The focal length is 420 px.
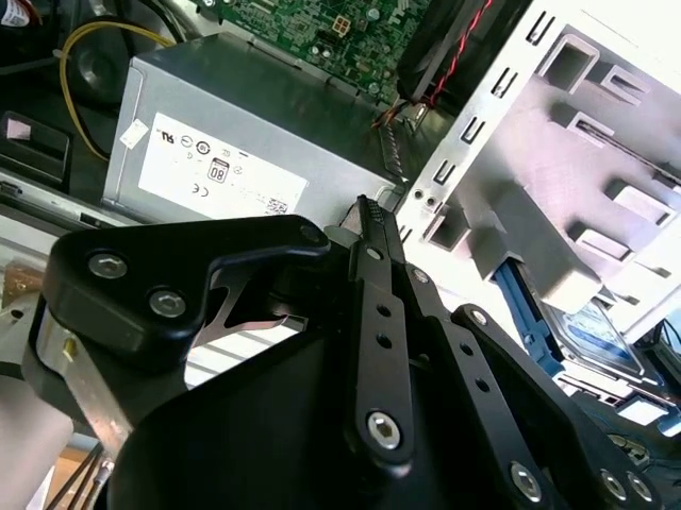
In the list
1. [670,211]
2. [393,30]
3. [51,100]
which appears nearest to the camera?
[393,30]

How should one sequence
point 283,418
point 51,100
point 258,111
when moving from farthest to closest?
point 51,100, point 258,111, point 283,418

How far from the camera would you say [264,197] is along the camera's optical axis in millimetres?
216

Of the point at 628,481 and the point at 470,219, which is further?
the point at 470,219

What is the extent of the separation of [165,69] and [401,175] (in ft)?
0.405

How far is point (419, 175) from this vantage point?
0.194 meters

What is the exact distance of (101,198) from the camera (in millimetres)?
221

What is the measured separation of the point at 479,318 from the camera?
12.2 cm

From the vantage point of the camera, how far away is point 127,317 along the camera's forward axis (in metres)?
0.070

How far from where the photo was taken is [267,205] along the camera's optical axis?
21.8 centimetres

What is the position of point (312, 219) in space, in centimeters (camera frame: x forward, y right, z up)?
(22.1, -1.4, 1.7)

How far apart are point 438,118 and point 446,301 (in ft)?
0.770

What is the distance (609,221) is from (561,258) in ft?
0.527

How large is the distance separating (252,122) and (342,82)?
0.155 meters

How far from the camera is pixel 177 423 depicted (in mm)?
60

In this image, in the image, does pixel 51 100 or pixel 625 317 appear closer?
pixel 51 100

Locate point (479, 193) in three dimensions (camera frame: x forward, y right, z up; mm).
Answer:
(373, 124, 51)

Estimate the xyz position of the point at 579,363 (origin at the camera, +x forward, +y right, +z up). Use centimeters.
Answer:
(27.5, 15.8, -7.4)

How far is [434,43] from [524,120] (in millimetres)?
148

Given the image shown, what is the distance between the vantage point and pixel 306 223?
12.2cm

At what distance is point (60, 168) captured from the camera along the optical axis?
8.42 inches

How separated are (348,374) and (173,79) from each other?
168 mm

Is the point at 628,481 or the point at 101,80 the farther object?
the point at 101,80
